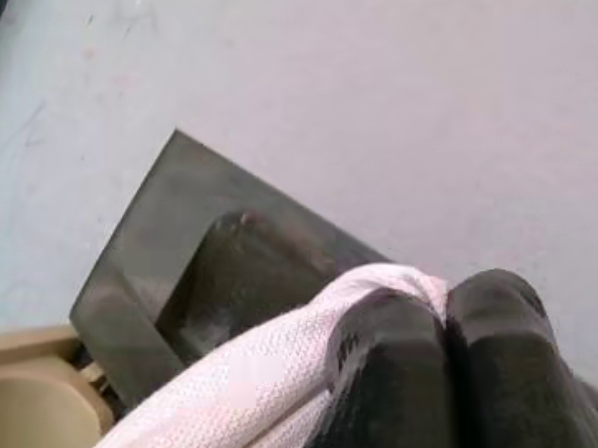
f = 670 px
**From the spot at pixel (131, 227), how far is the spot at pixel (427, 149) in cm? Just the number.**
23.0

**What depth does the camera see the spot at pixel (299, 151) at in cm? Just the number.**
56.7

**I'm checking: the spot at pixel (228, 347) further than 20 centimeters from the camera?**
no

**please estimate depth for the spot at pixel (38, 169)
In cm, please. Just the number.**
69.2

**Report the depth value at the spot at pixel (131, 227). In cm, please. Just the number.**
40.8

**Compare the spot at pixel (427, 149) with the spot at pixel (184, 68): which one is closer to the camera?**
spot at pixel (427, 149)

